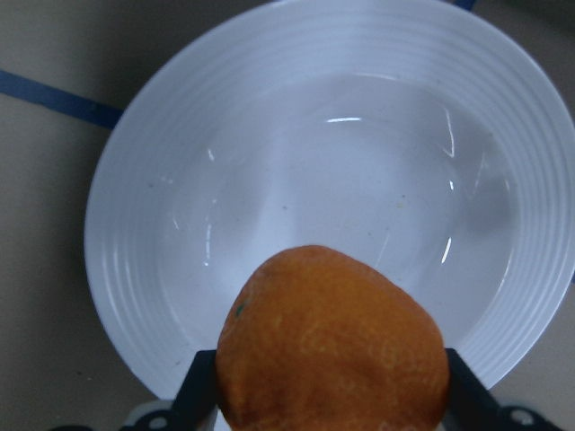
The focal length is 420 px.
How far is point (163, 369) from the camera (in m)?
0.193
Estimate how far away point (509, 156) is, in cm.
17.6
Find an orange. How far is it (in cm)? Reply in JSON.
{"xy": [328, 349], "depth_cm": 12.4}
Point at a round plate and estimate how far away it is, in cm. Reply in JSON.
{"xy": [386, 132], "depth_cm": 18.3}
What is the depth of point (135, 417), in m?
0.109
